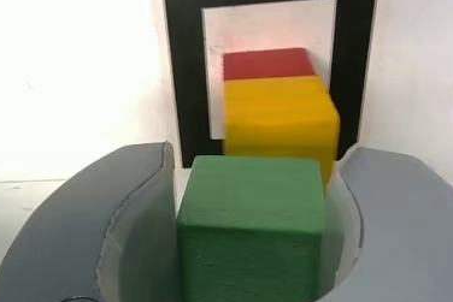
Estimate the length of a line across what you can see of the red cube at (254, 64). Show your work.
Physical size ≈ 4.2 cm
Edge pixels: (222, 66), (313, 61)
Size in pixels = sqrt((313 - 222)^2 + (66 - 61)^2) = 91 px
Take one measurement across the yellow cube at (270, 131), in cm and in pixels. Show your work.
Physical size ≈ 4.0 cm
Edge pixels: (224, 131), (337, 131)
Size in pixels = 337 - 224 = 113 px
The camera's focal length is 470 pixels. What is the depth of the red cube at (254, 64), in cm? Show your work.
Distance from the camera = focal length * physical size / size in pixels = 470 * 4.2 / 91 = 21.7 cm
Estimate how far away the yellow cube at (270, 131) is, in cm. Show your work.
Distance from the camera = focal length * physical size / size in pixels = 470 * 4.0 / 113 = 16.6 cm
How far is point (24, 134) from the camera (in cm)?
26.8
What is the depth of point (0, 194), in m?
0.293
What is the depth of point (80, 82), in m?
0.247
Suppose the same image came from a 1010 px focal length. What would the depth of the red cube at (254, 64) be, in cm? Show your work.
Distance from the camera = focal length * physical size / size in pixels = 1010 * 4.2 / 91 = 46.6 cm
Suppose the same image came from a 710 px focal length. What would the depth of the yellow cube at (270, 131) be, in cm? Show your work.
Distance from the camera = focal length * physical size / size in pixels = 710 * 4.0 / 113 = 25.1 cm
